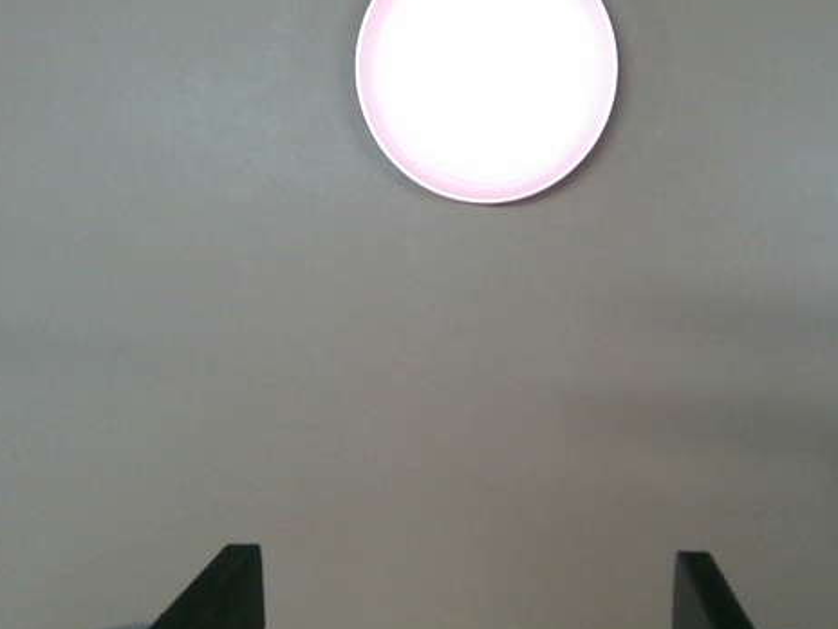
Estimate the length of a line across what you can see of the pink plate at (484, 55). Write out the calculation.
True size ≈ 19.7 cm
Edge pixels: (356, 67), (616, 67)
Size in pixels = 616 - 356 = 260 px
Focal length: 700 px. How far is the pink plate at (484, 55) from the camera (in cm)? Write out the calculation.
Depth = focal length × true size / size in pixels = 700 × 19.7 / 260 = 53.0 cm
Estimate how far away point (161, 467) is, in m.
0.610
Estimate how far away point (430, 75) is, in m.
0.541
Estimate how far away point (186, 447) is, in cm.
60.6
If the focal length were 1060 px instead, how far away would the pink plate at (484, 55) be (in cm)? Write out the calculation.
Depth = focal length × true size / size in pixels = 1060 × 19.7 / 260 = 80.3 cm
